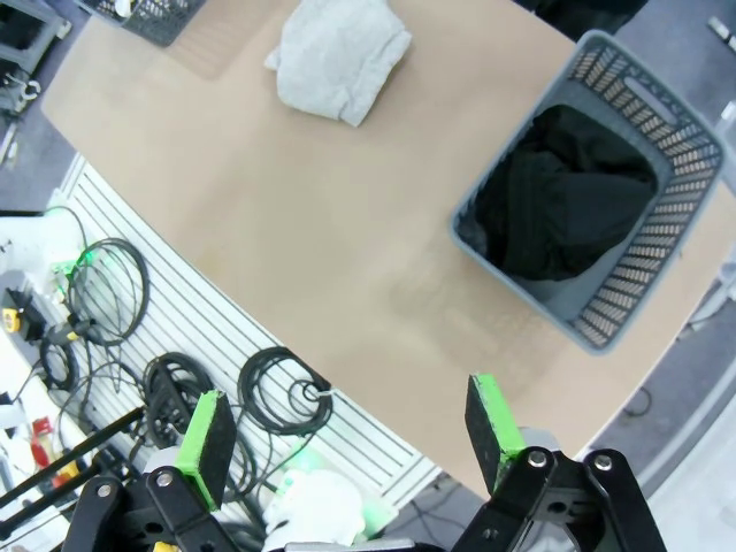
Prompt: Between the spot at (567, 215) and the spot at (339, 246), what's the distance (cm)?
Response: 29.6 cm

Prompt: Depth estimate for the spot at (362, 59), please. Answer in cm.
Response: 48.3 cm

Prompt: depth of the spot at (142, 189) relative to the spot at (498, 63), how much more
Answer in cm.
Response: 11.0 cm

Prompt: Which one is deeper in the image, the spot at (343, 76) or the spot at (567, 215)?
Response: The spot at (343, 76)

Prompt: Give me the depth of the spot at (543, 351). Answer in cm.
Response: 51.9 cm

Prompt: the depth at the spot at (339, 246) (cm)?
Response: 55.4 cm

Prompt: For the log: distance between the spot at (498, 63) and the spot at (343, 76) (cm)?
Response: 21.0 cm

